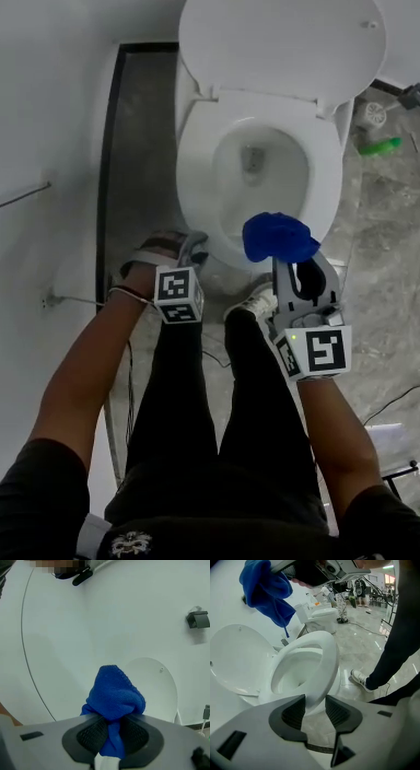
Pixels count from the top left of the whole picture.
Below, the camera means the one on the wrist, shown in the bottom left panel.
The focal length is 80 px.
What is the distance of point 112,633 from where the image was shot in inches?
33.26

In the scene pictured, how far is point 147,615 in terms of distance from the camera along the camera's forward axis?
23.89 inches

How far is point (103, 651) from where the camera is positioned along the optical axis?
0.929 meters

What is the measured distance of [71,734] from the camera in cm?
4.3

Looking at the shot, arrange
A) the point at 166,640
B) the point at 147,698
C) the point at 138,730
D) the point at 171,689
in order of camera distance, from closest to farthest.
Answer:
the point at 138,730 < the point at 171,689 < the point at 147,698 < the point at 166,640

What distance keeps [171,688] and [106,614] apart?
0.987m

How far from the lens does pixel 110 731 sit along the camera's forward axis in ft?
0.273

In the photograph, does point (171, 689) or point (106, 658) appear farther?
point (106, 658)

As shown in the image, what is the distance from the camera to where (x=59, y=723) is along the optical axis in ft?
0.182

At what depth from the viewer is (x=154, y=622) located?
0.577m

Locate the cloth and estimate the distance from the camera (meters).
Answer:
(114, 693), 0.091 meters

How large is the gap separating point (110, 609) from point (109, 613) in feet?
0.160

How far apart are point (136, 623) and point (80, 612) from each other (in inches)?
29.86

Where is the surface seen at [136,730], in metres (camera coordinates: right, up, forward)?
(0.030, -0.065, 0.058)

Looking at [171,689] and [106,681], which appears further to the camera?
[171,689]

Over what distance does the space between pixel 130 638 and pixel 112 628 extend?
256 mm

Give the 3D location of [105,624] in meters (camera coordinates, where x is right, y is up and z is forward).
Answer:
(-0.007, 0.490, 0.896)

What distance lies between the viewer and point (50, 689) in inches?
22.35
